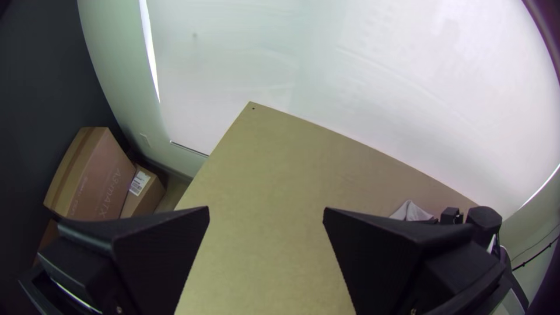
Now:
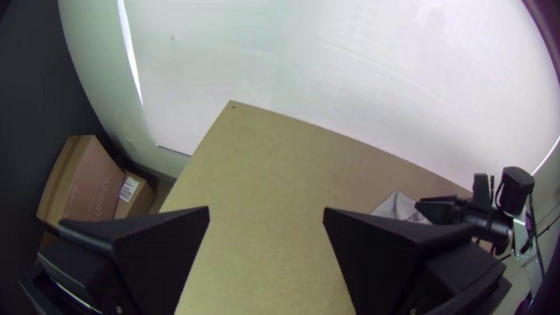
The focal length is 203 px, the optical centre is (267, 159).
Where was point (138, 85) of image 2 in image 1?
[156, 80]
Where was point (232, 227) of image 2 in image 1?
[248, 228]
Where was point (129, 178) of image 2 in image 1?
[140, 173]
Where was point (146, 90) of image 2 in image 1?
[163, 86]
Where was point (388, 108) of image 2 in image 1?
[404, 118]
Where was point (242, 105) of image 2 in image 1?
[261, 107]
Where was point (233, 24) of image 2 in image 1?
[256, 25]
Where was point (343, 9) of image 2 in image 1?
[367, 18]
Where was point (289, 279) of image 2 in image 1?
[300, 281]
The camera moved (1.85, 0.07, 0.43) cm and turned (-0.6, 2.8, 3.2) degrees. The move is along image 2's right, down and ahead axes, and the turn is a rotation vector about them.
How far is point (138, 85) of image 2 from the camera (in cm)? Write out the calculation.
In image 1: (156, 80)
Lens distortion: too large to triangulate
Depth by eye ≈ 62.6 cm
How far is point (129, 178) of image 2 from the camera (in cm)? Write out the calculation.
In image 1: (140, 173)
Lens distortion: too large to triangulate
Depth by eye ≈ 105.1 cm
